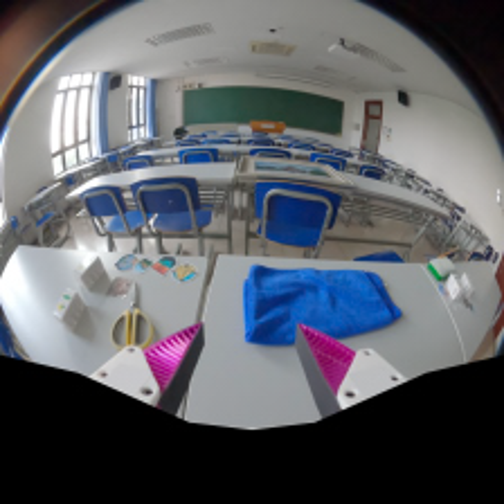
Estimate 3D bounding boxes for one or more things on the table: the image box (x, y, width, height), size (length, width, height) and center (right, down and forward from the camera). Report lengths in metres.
blue towel: [243, 266, 160, 78]; [0.300, 0.145, 0.027]; [0.135, 0.087, 0.322] m

